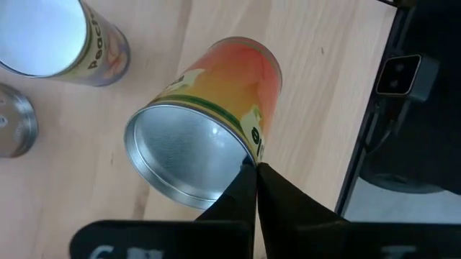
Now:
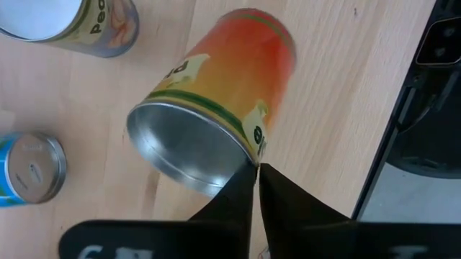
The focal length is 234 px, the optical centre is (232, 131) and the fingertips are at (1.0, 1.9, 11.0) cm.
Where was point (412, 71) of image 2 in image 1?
[373, 99]
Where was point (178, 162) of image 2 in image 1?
[170, 178]
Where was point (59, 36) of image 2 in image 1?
[62, 72]
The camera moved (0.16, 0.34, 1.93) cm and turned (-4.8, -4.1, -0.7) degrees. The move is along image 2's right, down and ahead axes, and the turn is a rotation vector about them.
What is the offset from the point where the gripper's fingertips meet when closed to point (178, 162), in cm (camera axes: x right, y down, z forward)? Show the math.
Same point in image 1: (170, 178)
Lens distortion: small
With the camera's turn undone = (170, 178) rotated by (4.8, 4.1, 0.7) degrees = (188, 157)
Parallax in x = 188 - 178 = 10 px
Pixels from centre = 188 - 232 = -44 px
Depth = (focal length × move right - pixels from centre × move ahead) / parallax = (234 × 0.16 - (-44) × 1.93) / 10 = (37.44 - (-84.92)) / 10 = 122.36 / 10 = 12.2 cm
Right of the camera = (x - centre x) × depth / focal length = (178 - 232) × 12.2 / 234 = -2.8 cm
Down from the camera = (y - centre y) × depth / focal length = (162 - 131) × 12.2 / 234 = 1.6 cm
Offset = (right, down, depth) - fingertips = (-2.8, 1.6, 12.2) - (1.0, 1.9, 11.0) = (-3.8, -0.3, 1.2) cm
Would closing now pinch that exact spot? maybe
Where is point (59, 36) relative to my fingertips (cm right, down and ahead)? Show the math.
Same point in image 1: (62, 72)
Lens distortion: small
With the camera's turn undone = (62, 72) rotated by (4.8, 4.1, 0.7) degrees = (83, 52)
Parallax in x = 83 - 59 = 24 px
Pixels from centre = 83 - 232 = -149 px
Depth = (focal length × move right - pixels from centre × move ahead) / parallax = (234 × 0.16 - (-149) × 1.93) / 24 = (37.44 - (-287.57)) / 24 = 325.01 / 24 = 13.5 cm
Right of the camera ≈ -10.1 cm
Down from the camera ≈ -5.6 cm
Offset = (right, down, depth) - fingertips = (-10.1, -5.6, 13.5) - (1.0, 1.9, 11.0) = (-11.1, -7.5, 2.5) cm
Would closing now pinch that exact spot? no
